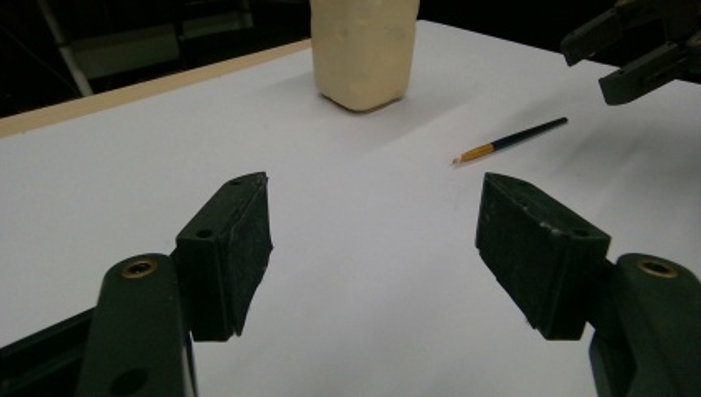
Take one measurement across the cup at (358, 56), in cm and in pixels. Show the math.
Actual size ≈ 9.7 cm
Endpoints: (313, 56), (412, 56)
Apparent size = 412 − 313 = 99 px
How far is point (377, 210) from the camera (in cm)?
25.4
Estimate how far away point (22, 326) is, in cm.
18.5
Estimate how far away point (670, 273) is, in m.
0.067
